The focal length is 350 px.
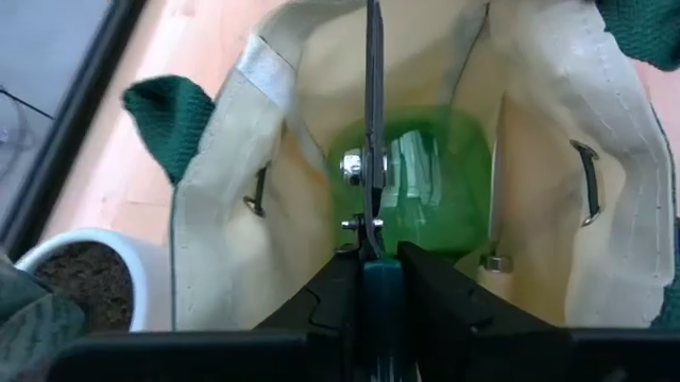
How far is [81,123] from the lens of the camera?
0.996 ft

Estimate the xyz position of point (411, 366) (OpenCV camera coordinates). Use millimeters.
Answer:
(17, 43, 84)

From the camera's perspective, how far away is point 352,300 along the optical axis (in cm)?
7.2

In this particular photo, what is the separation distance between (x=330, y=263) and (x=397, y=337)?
0.079ft

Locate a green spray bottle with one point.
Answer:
[419, 174]

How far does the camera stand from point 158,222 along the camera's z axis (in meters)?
0.261

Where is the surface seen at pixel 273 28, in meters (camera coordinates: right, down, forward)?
(-0.021, -0.051, 0.106)

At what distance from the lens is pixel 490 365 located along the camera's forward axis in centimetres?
5.0

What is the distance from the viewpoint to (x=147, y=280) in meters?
0.169

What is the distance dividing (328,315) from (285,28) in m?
0.089

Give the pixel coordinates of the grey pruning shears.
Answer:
(371,106)

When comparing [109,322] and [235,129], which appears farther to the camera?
[109,322]

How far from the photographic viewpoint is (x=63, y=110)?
0.986ft

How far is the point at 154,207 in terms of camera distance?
267mm

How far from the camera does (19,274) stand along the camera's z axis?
13.8 centimetres

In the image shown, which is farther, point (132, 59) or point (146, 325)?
point (132, 59)

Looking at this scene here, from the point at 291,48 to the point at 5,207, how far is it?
314mm

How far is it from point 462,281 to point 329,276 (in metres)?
0.030

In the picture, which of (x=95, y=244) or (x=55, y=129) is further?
(x=55, y=129)
